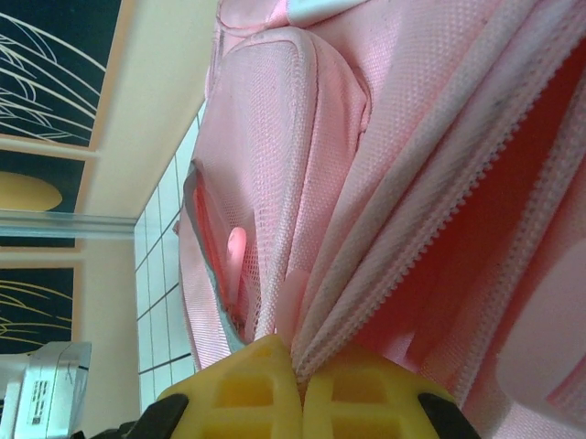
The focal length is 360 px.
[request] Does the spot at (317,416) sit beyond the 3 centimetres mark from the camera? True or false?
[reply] true
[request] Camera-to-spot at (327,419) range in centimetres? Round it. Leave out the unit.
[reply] 6
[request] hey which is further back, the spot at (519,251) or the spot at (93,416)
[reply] spot at (93,416)
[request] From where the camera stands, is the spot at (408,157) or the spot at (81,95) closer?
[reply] spot at (408,157)
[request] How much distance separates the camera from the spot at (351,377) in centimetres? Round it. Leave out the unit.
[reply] 7
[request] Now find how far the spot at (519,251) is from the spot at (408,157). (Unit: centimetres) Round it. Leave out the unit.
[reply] 4
